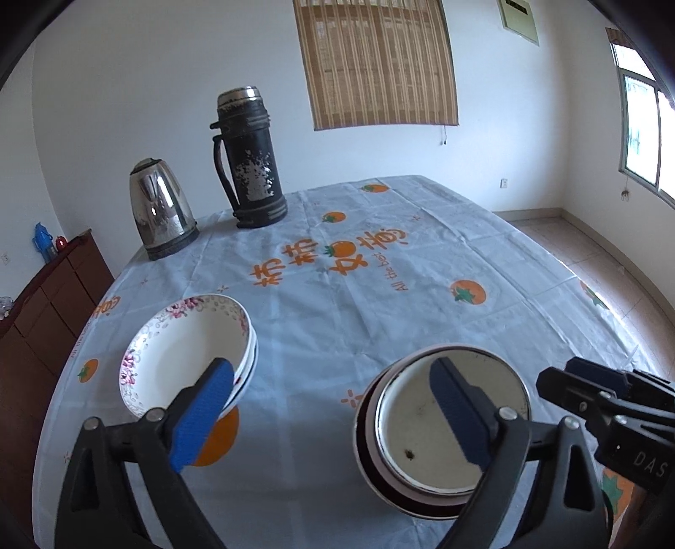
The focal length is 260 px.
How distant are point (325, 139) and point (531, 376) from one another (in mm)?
1852

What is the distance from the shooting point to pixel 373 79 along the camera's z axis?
1.40m

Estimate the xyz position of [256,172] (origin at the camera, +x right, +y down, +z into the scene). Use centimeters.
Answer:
(-16.0, -25.4, 51.0)

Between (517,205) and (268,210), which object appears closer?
(268,210)

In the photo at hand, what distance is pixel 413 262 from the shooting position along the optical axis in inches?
15.38

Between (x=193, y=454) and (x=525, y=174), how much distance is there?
3.06 m

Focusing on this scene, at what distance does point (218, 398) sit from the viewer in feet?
0.31

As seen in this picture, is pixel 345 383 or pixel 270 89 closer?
pixel 345 383

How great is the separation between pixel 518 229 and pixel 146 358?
2933mm

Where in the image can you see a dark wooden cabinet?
(46, 304)

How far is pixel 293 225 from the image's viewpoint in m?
0.56

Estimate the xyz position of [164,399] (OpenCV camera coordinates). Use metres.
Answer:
(-0.181, 0.121, 0.222)

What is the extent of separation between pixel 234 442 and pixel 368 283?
0.27 m

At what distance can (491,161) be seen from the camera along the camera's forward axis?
1.83 meters

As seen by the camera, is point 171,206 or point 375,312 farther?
point 171,206

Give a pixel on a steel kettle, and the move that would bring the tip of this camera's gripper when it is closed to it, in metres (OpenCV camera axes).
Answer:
(162, 208), offset (-0.406, -0.229, 0.380)

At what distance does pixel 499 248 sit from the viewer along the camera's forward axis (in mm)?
394

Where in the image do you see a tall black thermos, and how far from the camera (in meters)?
(249, 160), 0.489 meters

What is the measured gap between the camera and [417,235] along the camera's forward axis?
1.500 ft

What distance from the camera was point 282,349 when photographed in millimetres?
288
